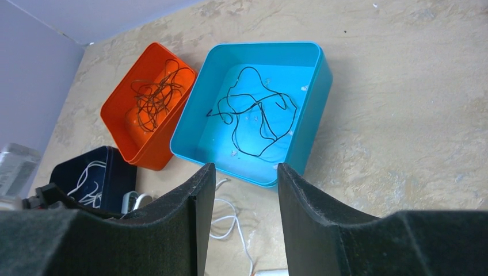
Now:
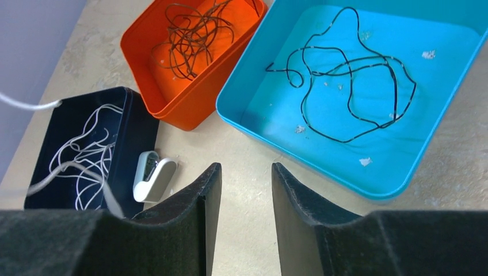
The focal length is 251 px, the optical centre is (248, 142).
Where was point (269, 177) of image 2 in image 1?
[218, 192]
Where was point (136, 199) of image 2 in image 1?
hidden
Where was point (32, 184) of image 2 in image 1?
hidden
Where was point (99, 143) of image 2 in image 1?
[91, 194]
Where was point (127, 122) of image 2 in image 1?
[110, 172]
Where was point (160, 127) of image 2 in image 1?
[138, 173]
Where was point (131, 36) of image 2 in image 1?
[109, 106]
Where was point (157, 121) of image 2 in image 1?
[135, 168]
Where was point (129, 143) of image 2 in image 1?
[113, 188]
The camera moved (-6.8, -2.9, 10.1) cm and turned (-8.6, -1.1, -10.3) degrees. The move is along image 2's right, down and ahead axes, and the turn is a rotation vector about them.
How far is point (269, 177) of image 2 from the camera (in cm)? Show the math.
Same point in image 1: (218, 192)
Lens distortion: small
Without the rotation = (218, 192) rotated by (8.6, 1.1, 10.3) degrees = (218, 148)
Parallax in x = 218 - 269 = -51 px
Pixels from centre = 218 - 248 = -30 px
Depth = (focal length × move right - pixels from centre × move ahead) / parallax = (251 × (-6.8) - (-30) × 10.1) / (-51) = (-1706.8 - (-303)) / (-51) = -1403.8 / (-51) = 27.5 cm
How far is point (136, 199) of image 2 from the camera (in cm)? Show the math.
Same point in image 1: hidden, so can't triangulate
Estimated depth ≈ 31.3 cm
